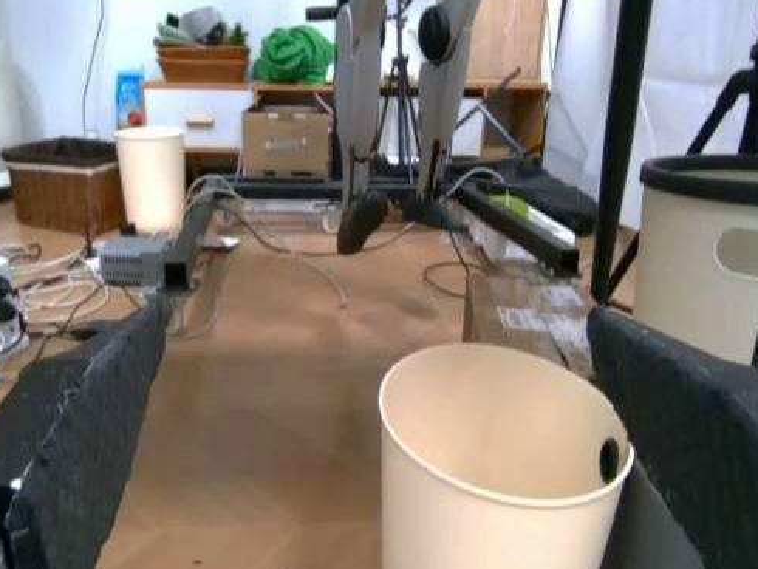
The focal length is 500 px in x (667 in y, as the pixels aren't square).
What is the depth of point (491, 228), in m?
1.638
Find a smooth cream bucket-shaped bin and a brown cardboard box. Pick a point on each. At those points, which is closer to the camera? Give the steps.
Smooth cream bucket-shaped bin: at (508, 455), depth: about 56.9 cm
Brown cardboard box: at (285, 136), depth: about 204.1 cm
Depths: 56.9 < 204.1
Answer: smooth cream bucket-shaped bin
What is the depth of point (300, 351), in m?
1.165
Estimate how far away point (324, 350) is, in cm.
117.7
